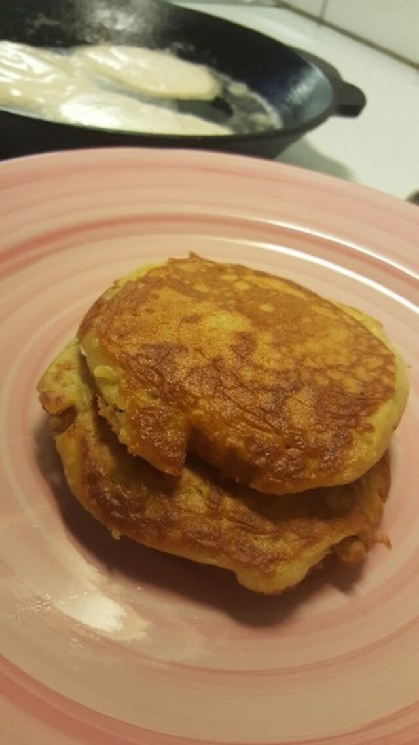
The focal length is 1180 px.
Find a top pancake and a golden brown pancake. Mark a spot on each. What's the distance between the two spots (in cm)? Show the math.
Top pancake: at (242, 375), depth ≈ 36.1 cm
Golden brown pancake: at (205, 499), depth ≈ 35.3 cm
Offset in the image plane ≈ 3.9 cm
Depth offset = 36.1 - 35.3 = 0.8 cm
Straight-line distance = sqrt(offset in the image plane^2 + depth offset^2) = sqrt(3.9^2 + 0.8^2) = 4.0 cm
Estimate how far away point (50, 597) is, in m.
0.340
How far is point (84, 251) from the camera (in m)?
0.457
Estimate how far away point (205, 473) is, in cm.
36.0
